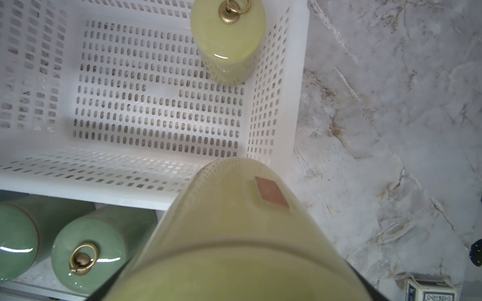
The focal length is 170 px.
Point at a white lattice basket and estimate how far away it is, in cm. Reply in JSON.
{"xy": [118, 116], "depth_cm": 26.2}
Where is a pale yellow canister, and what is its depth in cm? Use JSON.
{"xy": [228, 33], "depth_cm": 17.2}
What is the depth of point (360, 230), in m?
0.282
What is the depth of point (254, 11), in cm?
16.9
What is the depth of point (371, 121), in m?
0.280
